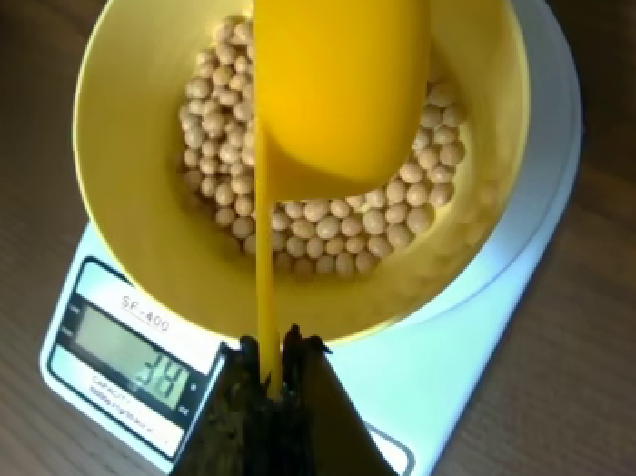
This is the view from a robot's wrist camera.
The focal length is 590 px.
Distance, please: fingertips to the beans at [309, 226]. Give it in millimeters. A rough figure will do. Reply in plain English. Looks like 89 millimetres.
